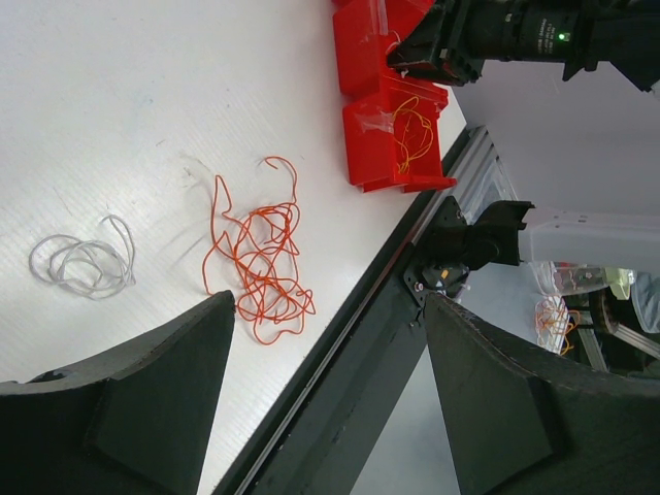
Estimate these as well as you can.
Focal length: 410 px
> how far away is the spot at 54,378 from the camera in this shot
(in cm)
7.2
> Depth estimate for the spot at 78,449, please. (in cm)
6.0
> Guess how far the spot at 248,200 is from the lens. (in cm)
41.8
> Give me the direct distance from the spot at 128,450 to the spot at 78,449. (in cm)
1.5
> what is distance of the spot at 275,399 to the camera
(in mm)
427
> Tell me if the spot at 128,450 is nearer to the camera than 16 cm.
yep
